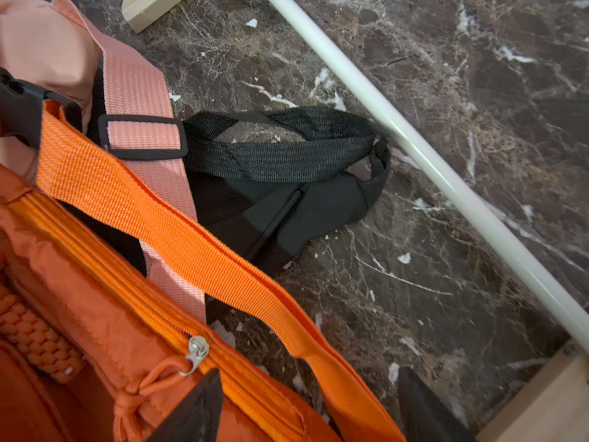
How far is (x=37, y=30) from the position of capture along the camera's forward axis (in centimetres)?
17.9

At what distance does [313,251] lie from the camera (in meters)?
0.177

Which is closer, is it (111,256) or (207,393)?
(207,393)

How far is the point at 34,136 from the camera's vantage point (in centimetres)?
17.5

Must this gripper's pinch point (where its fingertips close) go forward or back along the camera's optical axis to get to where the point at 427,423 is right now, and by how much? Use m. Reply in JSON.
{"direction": "back", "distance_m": 0.028}

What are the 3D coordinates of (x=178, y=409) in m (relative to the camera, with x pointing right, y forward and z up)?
(-0.032, 0.071, -0.049)

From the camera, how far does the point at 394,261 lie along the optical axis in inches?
6.62

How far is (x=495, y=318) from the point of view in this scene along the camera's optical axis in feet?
0.501

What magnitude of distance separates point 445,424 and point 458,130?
18.5 cm

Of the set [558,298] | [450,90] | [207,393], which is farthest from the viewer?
[450,90]

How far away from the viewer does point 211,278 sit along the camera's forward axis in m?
0.150

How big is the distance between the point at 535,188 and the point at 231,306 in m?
0.227

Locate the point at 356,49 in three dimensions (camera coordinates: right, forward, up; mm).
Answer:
(53, 207, 135)

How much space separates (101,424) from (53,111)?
0.171 meters

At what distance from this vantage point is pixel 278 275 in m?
0.177

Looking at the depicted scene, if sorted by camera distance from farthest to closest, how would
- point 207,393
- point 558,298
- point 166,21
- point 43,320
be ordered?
point 166,21, point 43,320, point 558,298, point 207,393

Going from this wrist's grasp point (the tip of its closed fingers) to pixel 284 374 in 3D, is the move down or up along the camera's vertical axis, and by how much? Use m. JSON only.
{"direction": "down", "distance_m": 0.043}

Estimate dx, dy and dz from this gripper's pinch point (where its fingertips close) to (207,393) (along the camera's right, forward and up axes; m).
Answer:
(-0.038, -0.014, 0.000)

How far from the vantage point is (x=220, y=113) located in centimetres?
17.4

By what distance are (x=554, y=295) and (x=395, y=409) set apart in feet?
0.364

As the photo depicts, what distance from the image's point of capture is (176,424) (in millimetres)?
66

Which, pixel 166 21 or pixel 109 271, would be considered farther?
pixel 166 21

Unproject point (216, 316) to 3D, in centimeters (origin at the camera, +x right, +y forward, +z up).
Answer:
(-5.3, 17.3, -6.1)

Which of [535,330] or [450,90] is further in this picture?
[450,90]

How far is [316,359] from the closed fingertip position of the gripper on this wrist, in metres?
0.046

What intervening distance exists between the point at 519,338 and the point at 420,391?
0.130 metres

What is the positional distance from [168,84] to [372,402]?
0.890 feet
